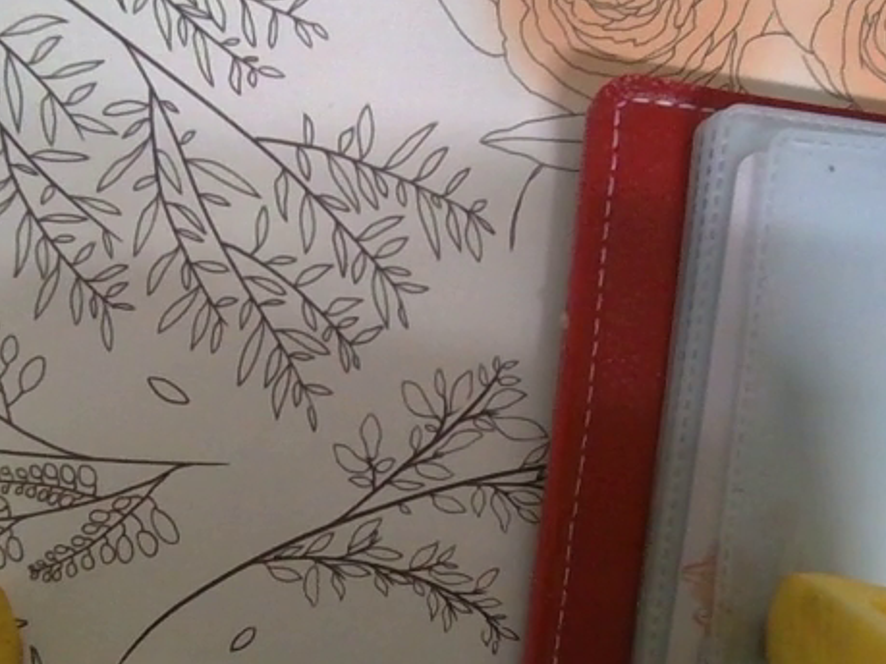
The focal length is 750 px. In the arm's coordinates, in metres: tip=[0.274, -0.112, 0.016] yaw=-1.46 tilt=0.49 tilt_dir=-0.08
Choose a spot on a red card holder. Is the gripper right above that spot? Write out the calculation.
Red card holder: pixel (643, 118)
Going straight down, the gripper lands at: (383, 601)
Error right in the image ≈ 0.033 m
Error up in the image ≈ 0.062 m
Image right, in the arm's axes = (cos(yaw), sin(yaw)) = (cos(-1.46), sin(-1.46)) = (0.111, -0.994)
Image up, in the arm's axes = (-sin(yaw), cos(yaw)) = (0.994, 0.111)
Move = error right * image right + error up * image up = 0.033 * (0.111, -0.994) + 0.062 * (0.994, 0.111) = (0.065, -0.026) m
Goal = tip + move = (0.274, -0.112) + (0.065, -0.026) = (0.339, -0.138) m
Distance to move = sqrt(0.065^2 + (-0.026)^2) = 0.070 m
Lined up (within 0.02 m)? 0.070 >= 0.02, so no
